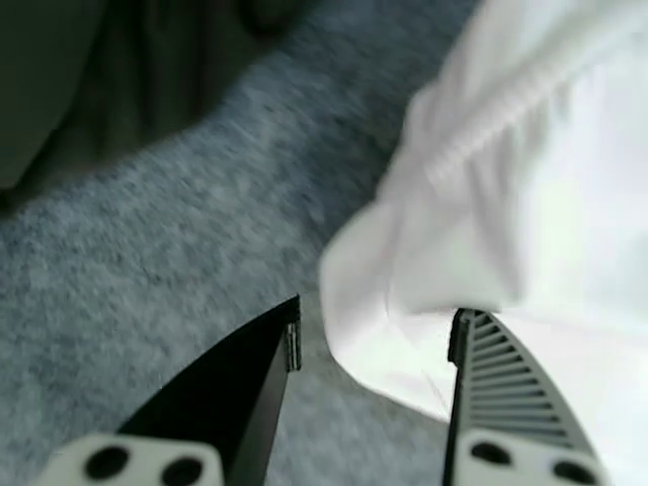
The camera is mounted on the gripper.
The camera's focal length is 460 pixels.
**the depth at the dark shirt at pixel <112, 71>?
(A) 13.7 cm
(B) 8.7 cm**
A

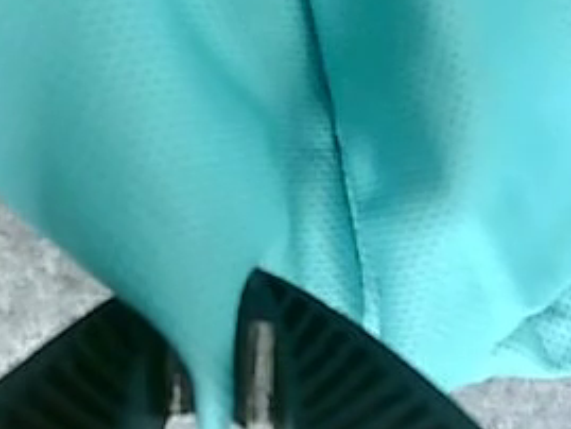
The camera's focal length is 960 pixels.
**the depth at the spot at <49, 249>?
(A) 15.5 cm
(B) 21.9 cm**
A

